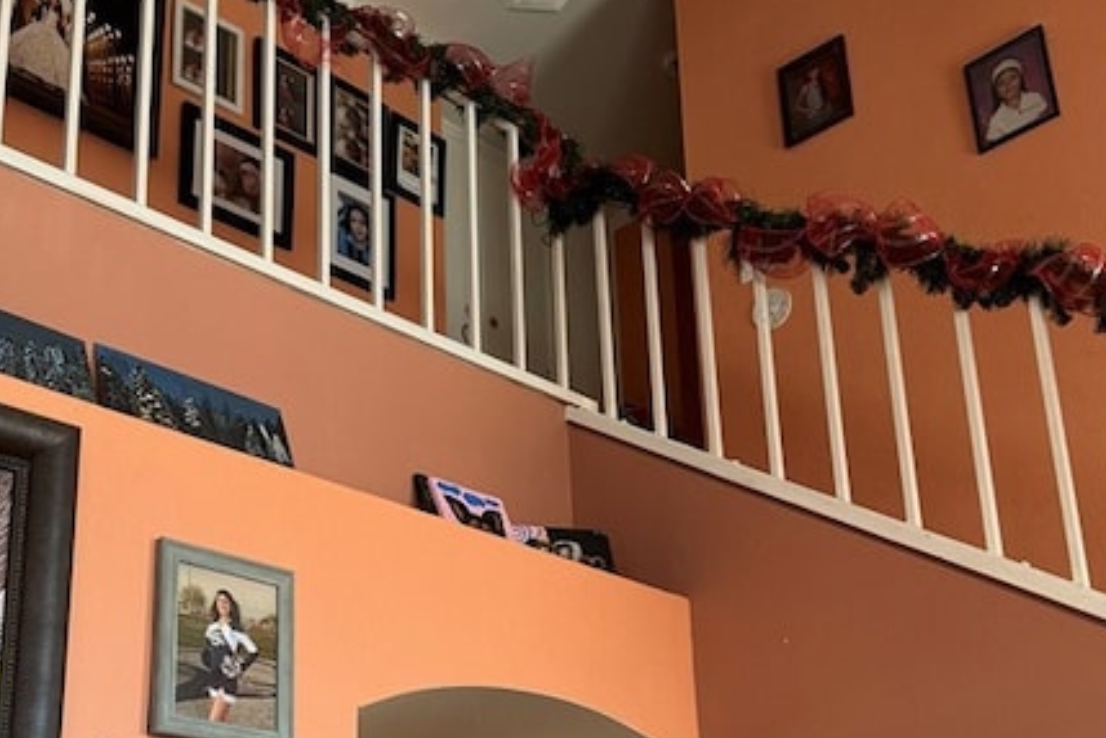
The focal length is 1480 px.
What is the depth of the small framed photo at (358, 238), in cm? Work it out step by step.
Edge pixels: (334, 175), (392, 300)
Actual span ≈ 42.1 cm
Apparent span = √((392 - 334)² + (300 - 175)²) = 138 px
Distance = focal length × actual span / apparent span = 1480 × 42.1 / 138 = 451.5 cm
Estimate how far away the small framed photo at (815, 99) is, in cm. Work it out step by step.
Edge pixels: (843, 36), (785, 148)
Actual span ≈ 37.8 cm
Apparent span = √((843 - 785)² + (148 - 36)²) = 126 px
Distance = focal length × actual span / apparent span = 1480 × 37.8 / 126 = 444.0 cm
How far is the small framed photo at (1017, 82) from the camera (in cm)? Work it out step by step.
Edge pixels: (1038, 26), (979, 153)
Actual span ≈ 38.1 cm
Apparent span = √((1038 - 979)² + (153 - 26)²) = 140 px
Distance = focal length × actual span / apparent span = 1480 × 38.1 / 140 = 402.8 cm
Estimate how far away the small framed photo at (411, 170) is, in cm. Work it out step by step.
Edge pixels: (391, 113), (443, 214)
Actual span ≈ 36.2 cm
Apparent span = √((443 - 391)² + (214 - 113)²) = 114 px
Distance = focal length × actual span / apparent span = 1480 × 36.2 / 114 = 470.0 cm
